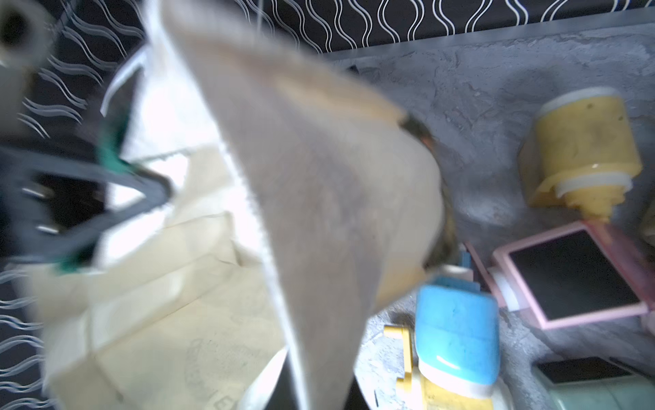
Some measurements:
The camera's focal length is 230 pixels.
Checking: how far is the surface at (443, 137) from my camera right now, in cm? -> Around 29.4 cm.
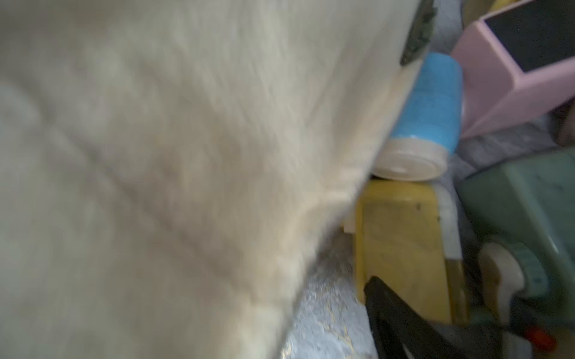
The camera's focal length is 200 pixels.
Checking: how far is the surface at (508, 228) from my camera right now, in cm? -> Around 12.1 cm.
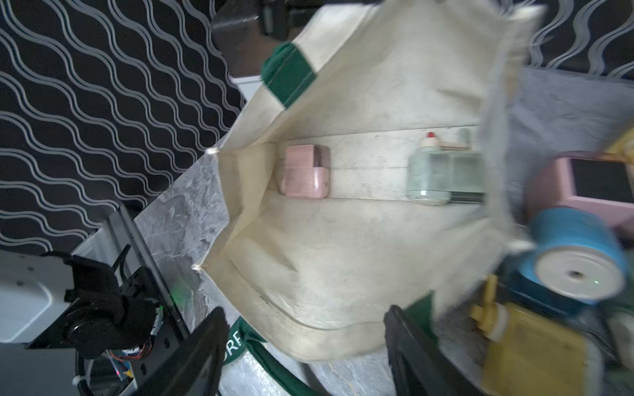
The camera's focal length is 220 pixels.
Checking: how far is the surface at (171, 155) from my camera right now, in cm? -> Around 54.6 cm.
